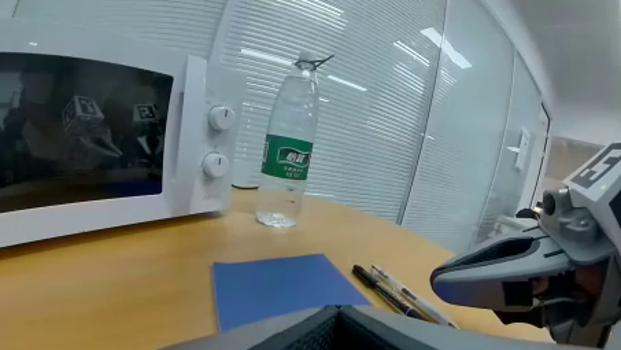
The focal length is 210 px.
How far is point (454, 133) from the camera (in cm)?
119.6
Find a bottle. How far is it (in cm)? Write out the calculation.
Pixel: (291, 136)
Edges: (266, 134), (313, 143)
Size in pixels = √((313 - 266)² + (143 - 134)²) = 48 px
Physical size ≈ 8.3 cm
Distance from the camera = focal length · physical size / size in pixels = 210 · 8.3 / 48 = 36.3 cm
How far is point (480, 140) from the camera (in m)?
1.322
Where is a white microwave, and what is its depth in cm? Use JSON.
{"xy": [156, 121], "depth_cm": 21.2}
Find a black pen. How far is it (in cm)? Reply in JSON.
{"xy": [361, 272], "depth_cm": 26.1}
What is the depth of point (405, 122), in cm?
103.4
